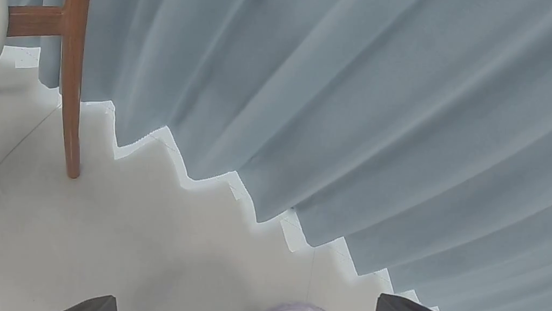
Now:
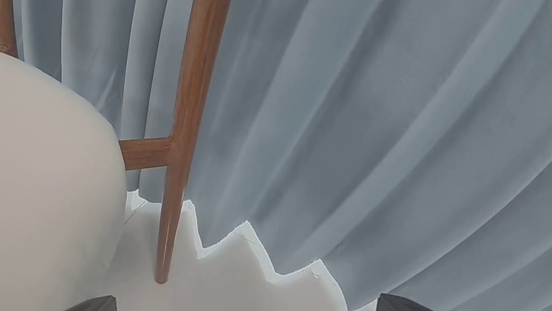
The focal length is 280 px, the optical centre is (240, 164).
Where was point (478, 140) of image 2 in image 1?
[392, 60]
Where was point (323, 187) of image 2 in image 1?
[233, 89]
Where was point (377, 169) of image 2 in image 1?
[282, 70]
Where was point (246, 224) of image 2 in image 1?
[165, 128]
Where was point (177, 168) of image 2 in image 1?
[69, 38]
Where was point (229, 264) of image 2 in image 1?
[143, 165]
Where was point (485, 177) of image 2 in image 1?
[393, 97]
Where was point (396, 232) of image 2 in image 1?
[304, 145]
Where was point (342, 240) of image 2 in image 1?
[256, 152]
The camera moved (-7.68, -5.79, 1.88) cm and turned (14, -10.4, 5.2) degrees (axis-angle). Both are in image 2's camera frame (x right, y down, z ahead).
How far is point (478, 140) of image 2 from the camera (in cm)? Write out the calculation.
Same point in image 1: (392, 60)
Lens distortion: too large to triangulate
Depth ≈ 36.4 cm
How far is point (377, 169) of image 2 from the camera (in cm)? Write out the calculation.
Same point in image 1: (282, 70)
Lens distortion: too large to triangulate
Depth ≈ 40.3 cm
